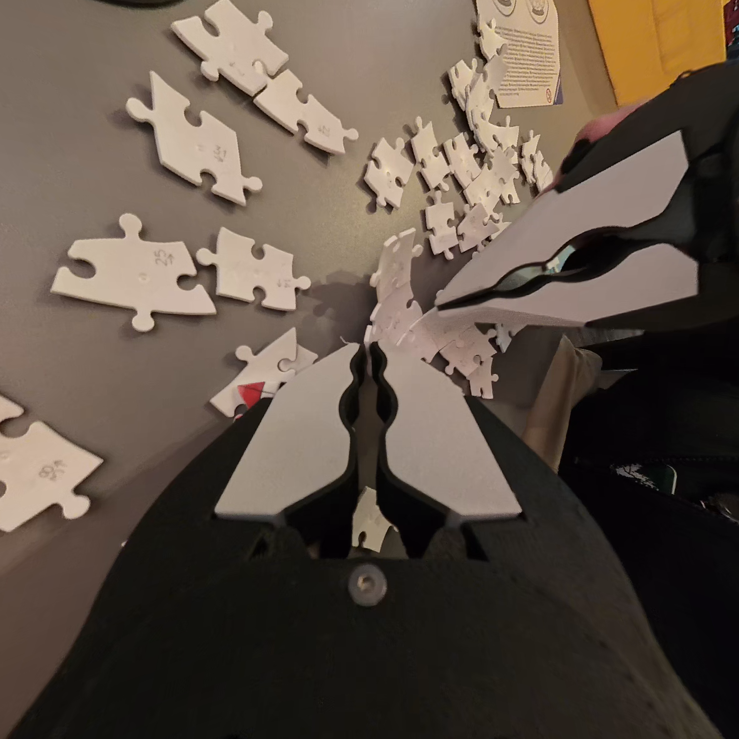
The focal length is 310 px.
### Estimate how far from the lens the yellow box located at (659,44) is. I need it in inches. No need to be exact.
Looks like 15 in.

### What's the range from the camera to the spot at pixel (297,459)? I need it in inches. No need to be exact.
Around 3 in.

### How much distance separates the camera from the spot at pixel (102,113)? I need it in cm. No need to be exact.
Somewhere near 9 cm.

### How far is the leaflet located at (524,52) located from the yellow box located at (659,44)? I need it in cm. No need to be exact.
Approximately 27 cm.

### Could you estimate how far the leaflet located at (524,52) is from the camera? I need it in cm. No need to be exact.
Maybe 27 cm.

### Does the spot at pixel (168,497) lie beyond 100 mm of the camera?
no

